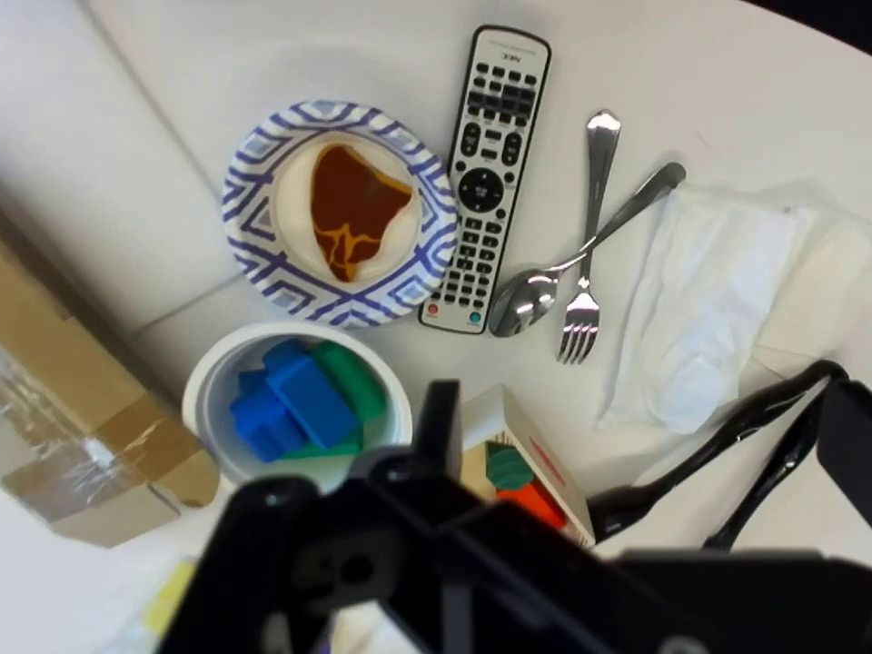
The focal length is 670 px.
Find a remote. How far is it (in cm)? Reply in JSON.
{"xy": [486, 192], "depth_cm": 44.5}
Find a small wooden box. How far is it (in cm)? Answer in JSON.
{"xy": [545, 454], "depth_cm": 53.1}
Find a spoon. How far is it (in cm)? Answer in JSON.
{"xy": [523, 302], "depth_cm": 49.2}
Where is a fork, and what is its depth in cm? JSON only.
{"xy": [581, 322], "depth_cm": 50.7}
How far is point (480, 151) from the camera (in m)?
0.435
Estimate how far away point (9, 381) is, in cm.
41.8
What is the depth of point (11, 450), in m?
0.452
